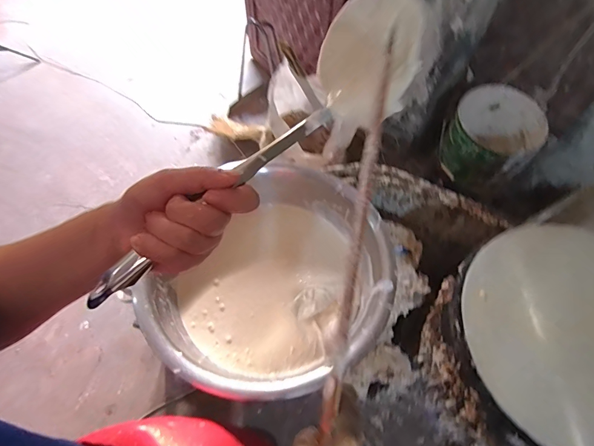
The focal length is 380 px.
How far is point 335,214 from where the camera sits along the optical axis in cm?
91.5

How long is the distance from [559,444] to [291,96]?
1.191m

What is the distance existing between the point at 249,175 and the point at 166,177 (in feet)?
0.201

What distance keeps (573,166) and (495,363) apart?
130.3 cm

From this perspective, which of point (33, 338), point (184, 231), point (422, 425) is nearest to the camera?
point (184, 231)

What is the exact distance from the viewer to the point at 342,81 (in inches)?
13.53

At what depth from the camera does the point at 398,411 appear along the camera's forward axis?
1325 mm

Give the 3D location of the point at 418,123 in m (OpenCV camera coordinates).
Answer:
(0.567, -0.460, 1.747)

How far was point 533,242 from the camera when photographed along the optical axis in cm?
64.9

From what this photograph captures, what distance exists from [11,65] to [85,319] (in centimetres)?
163.0

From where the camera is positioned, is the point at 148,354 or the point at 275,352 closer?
the point at 275,352

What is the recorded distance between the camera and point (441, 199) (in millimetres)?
938

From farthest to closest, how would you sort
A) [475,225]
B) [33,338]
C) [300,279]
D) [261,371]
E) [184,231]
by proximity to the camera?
[33,338] → [475,225] → [300,279] → [261,371] → [184,231]

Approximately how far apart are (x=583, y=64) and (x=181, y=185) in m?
1.458

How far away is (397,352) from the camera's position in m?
0.819

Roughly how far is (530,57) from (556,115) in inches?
11.05

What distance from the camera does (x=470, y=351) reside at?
0.594 meters

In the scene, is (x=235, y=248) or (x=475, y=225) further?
(x=475, y=225)

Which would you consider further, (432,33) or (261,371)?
(432,33)

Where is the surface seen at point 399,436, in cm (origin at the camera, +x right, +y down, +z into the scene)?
(35.8, 73.9, 130.5)

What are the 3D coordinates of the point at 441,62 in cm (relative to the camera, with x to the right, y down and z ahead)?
(54.4, -60.4, 141.3)

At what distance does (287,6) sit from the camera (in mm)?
1715

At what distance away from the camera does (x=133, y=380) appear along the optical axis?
1390 millimetres
